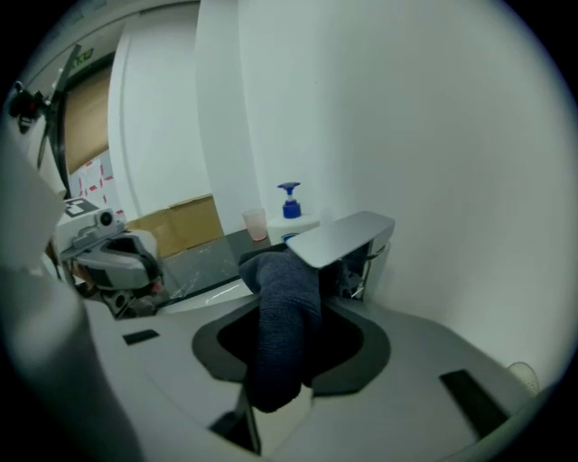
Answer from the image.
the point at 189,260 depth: 40.3 cm
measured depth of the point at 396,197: 14.4 cm
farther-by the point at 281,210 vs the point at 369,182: 29.5 cm
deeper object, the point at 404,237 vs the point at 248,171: The point at 248,171
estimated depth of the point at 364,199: 18.8 cm
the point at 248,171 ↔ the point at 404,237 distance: 58.7 cm
